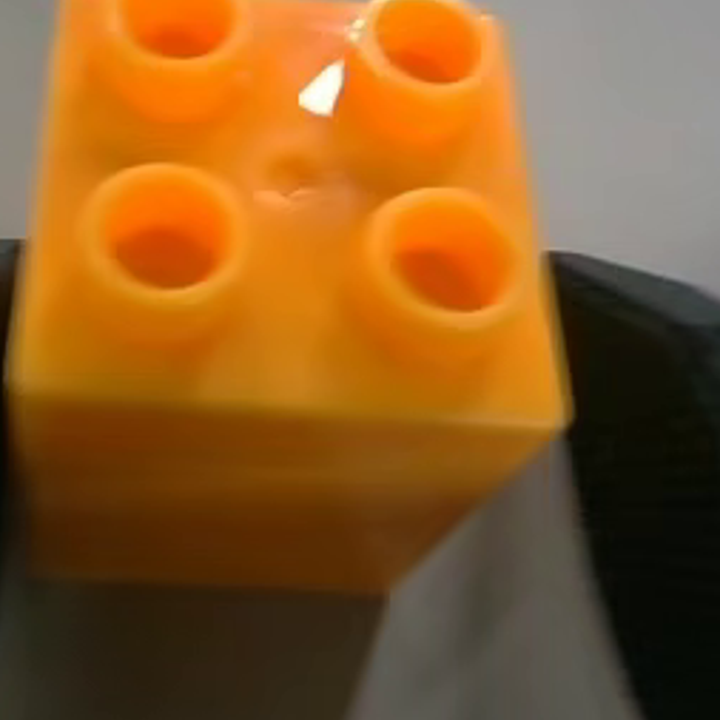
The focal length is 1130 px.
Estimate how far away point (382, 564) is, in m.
0.09
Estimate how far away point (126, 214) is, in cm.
7.3
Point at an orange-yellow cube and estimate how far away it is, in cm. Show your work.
Position in the image: (286, 342)
Edge pixels: (25, 266), (551, 291)
Apparent size = √((551 − 25)² + (291 − 266)²) = 527 px
Actual size ≈ 3.6 cm
Depth = focal length × actual size ÷ apparent size = 1130 × 3.6 ÷ 527 = 7.7 cm
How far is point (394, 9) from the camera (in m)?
0.09
